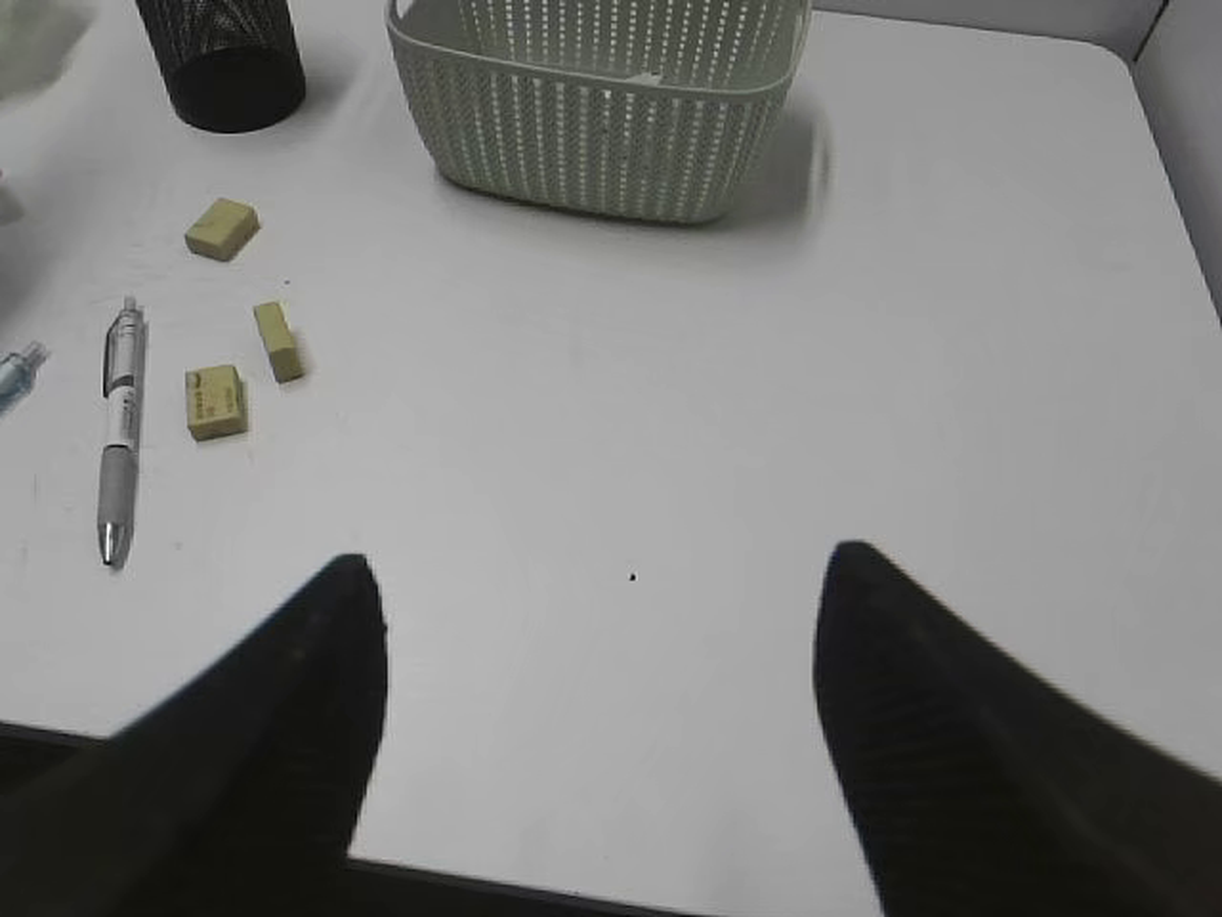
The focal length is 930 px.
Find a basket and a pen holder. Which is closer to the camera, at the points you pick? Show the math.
Basket: pixel (634, 109), depth ≈ 44.0 cm
Pen holder: pixel (226, 52), depth ≈ 51.1 cm
Comparison: 44.0 < 51.1
Closer: basket
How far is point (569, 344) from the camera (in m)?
0.451
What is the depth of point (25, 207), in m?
0.491
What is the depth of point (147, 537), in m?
0.377
